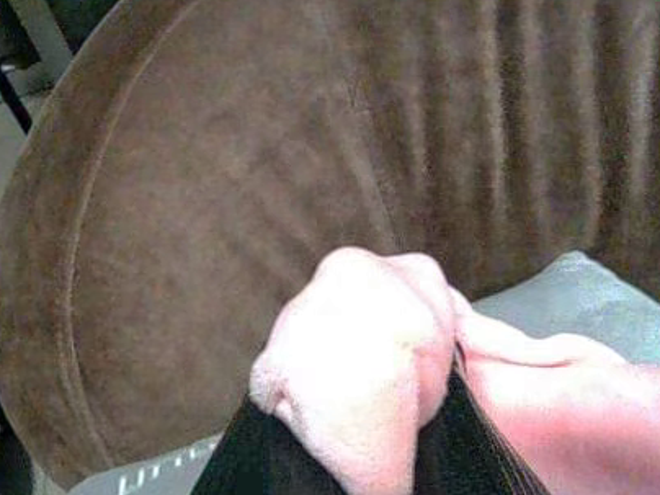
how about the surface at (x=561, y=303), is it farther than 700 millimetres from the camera no
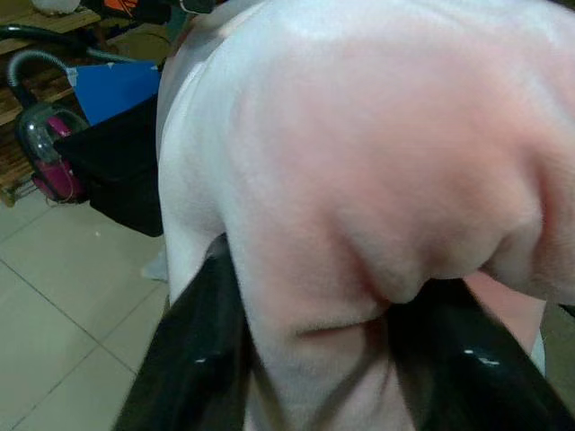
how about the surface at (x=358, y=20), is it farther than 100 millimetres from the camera no
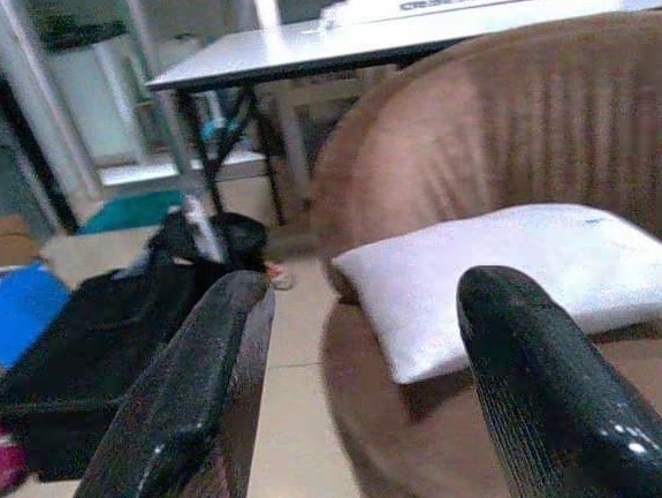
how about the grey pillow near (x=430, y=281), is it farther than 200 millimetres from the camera yes
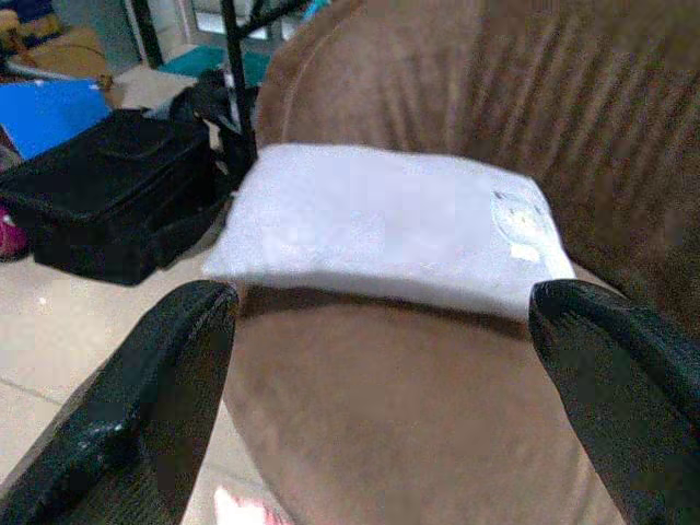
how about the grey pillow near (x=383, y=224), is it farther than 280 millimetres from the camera yes
